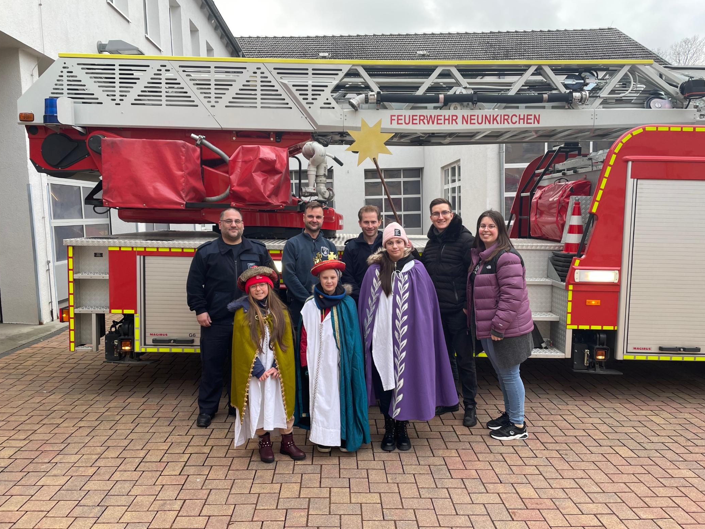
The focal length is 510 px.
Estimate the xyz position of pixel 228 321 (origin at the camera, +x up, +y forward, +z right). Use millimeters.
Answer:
(-485, 4352, -1055)

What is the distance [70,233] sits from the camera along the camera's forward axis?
930cm

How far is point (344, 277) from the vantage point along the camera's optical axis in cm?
425

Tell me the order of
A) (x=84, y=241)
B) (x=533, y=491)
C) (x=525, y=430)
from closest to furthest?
(x=533, y=491) → (x=525, y=430) → (x=84, y=241)

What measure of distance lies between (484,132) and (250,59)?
96.5 inches

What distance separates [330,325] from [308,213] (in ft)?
3.60

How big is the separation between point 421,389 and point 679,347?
266 cm

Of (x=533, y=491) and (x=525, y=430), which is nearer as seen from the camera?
(x=533, y=491)

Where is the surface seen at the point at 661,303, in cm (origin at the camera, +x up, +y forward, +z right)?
(-35, 465, 280)

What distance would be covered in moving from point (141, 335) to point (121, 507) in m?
1.97

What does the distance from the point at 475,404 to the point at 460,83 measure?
3.05 metres

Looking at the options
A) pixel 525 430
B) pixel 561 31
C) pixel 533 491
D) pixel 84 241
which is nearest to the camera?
pixel 533 491

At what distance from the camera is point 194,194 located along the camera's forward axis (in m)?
4.99

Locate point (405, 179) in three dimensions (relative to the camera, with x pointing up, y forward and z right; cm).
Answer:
(311, 1889, 193)

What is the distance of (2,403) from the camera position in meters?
4.91

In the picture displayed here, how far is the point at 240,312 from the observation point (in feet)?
12.0

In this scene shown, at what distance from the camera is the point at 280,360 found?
11.9 ft

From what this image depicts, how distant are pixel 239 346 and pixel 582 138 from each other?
441 centimetres

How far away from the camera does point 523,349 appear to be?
12.9 feet

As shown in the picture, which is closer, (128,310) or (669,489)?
(669,489)

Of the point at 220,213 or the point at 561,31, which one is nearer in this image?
the point at 220,213

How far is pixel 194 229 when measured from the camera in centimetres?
849

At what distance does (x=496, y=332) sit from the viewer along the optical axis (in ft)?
12.7
